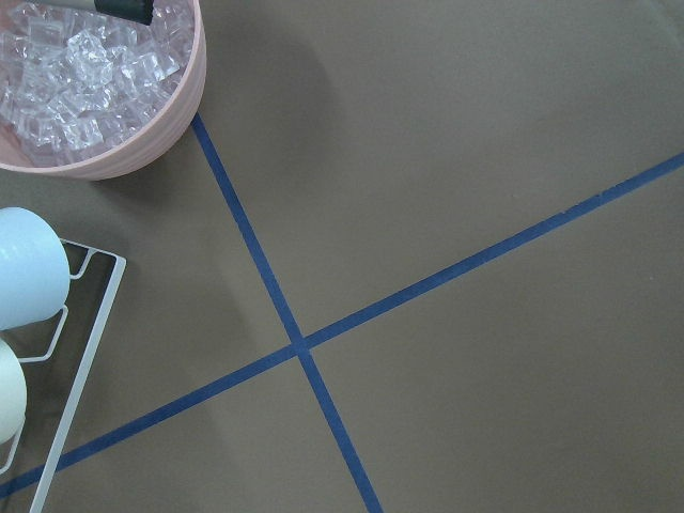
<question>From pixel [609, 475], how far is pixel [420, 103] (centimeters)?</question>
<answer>Looks like 32.1 cm.</answer>
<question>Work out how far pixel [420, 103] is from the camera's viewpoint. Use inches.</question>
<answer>Roughly 16.4 in.</answer>
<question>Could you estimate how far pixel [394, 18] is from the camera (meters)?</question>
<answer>Depth: 0.432 m.</answer>
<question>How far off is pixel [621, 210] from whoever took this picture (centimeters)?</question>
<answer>It's about 39.5 cm away.</answer>
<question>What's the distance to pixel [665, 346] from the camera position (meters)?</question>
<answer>0.375 m from the camera.</answer>
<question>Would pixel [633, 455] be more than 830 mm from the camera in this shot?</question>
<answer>No.</answer>
